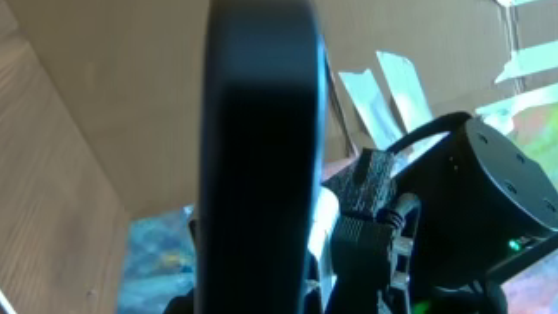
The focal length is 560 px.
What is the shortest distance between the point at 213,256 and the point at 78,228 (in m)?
0.839

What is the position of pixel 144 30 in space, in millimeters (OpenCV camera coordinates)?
(-218, -204, 877)

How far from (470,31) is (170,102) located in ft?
1.679

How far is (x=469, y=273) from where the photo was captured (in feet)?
0.829

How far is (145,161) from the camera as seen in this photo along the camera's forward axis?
3.309 ft

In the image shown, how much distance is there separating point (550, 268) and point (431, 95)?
529 mm

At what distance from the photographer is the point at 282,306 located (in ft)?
0.191

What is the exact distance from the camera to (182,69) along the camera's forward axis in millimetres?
923

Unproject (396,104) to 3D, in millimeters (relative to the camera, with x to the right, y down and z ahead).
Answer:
(201, -93, 1011)

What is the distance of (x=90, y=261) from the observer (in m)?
0.841

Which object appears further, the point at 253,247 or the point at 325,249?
the point at 325,249

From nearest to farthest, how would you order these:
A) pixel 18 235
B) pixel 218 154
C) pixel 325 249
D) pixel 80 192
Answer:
pixel 218 154 < pixel 325 249 < pixel 18 235 < pixel 80 192

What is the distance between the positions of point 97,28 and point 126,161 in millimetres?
256

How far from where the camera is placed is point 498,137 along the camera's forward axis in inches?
10.54

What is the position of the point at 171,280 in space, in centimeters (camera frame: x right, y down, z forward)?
(-22.6, 25.7, 116.7)

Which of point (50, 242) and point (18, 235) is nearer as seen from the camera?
point (18, 235)

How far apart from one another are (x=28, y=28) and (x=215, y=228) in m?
0.914

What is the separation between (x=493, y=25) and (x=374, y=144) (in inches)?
11.01

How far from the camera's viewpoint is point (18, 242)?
664 millimetres

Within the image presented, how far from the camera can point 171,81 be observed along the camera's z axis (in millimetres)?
932

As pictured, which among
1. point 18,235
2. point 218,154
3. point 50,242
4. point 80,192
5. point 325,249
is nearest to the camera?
point 218,154

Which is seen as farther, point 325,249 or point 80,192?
point 80,192

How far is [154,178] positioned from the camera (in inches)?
40.62
